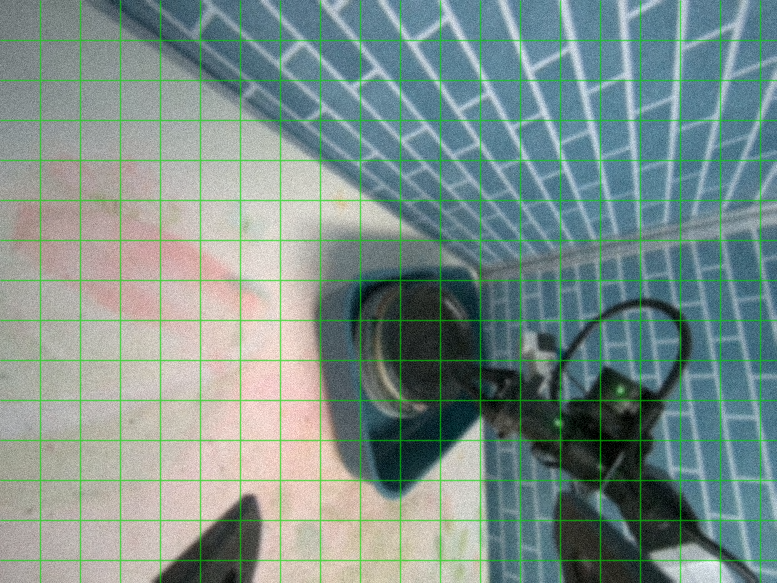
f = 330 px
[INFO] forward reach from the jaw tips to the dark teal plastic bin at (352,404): 8.2 in
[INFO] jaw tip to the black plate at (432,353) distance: 15.2 in
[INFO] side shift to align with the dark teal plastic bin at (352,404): left: 2.1 in
